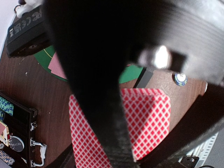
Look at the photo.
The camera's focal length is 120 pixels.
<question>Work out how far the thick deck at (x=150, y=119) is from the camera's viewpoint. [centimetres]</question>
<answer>6.3 cm, roughly.</answer>
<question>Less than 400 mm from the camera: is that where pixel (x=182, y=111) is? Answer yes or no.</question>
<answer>yes</answer>
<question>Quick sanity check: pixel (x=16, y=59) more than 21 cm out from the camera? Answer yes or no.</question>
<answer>yes</answer>
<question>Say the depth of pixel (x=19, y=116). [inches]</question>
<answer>That's 10.4 in.</answer>
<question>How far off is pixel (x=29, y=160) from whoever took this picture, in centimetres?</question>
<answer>Roughly 26.1 cm from the viewpoint.</answer>
